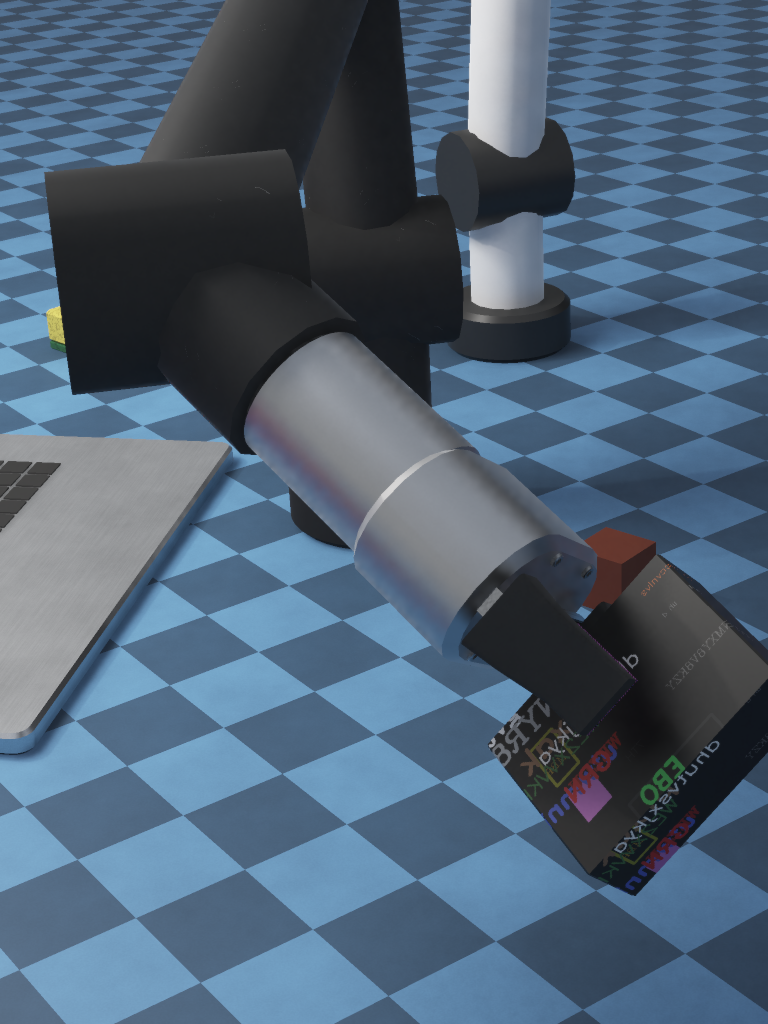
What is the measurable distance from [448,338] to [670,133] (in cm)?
93.2

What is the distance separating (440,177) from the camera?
4.355 ft

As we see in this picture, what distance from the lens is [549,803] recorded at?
1.993 ft

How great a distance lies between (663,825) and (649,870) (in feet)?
0.063

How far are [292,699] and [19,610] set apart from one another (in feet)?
0.561

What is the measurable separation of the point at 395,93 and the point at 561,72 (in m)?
1.215

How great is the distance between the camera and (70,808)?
84.9 centimetres

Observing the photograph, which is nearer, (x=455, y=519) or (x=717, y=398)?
(x=455, y=519)

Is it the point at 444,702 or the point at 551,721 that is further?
the point at 444,702

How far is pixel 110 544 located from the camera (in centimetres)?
106.9

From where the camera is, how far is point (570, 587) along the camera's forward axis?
25.45 inches

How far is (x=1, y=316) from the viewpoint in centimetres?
148.4

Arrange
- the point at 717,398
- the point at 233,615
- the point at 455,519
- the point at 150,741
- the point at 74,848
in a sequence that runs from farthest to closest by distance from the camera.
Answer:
1. the point at 717,398
2. the point at 233,615
3. the point at 150,741
4. the point at 74,848
5. the point at 455,519

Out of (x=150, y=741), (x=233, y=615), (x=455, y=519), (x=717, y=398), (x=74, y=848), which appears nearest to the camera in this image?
(x=455, y=519)

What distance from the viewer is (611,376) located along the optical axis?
130.0cm

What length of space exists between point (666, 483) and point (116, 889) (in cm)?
47.7

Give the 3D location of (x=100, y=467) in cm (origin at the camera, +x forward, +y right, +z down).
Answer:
(117.0, -17.6, -2.8)

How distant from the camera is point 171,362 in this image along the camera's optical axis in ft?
2.221

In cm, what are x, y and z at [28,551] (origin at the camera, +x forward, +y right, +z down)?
(106.6, -20.1, 2.2)

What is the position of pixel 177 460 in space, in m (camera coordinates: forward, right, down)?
(1.174, -0.128, -0.032)

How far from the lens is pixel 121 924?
30.32 inches

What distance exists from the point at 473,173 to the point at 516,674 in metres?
0.746
